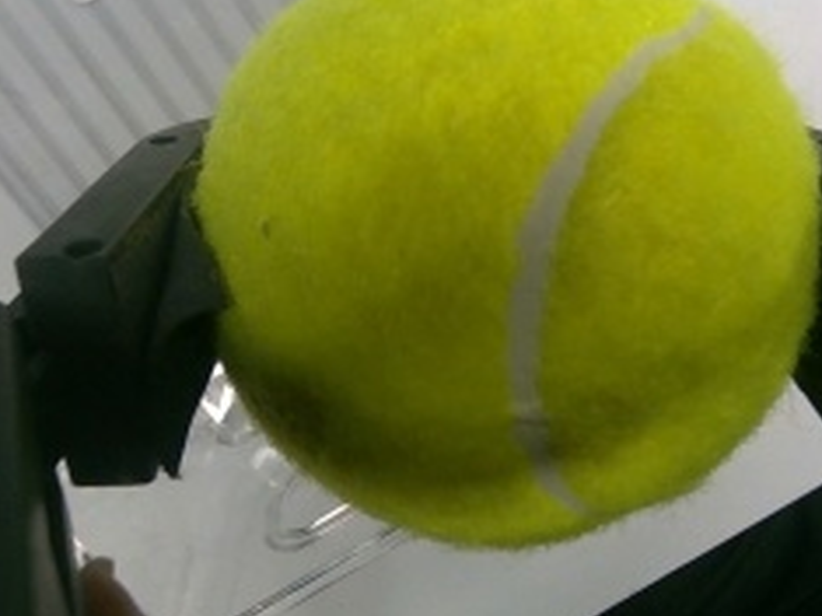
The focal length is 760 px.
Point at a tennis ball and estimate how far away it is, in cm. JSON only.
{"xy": [508, 201], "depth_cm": 6.9}
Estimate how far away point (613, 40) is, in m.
0.071
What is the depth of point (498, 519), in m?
0.077
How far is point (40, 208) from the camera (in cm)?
19.2
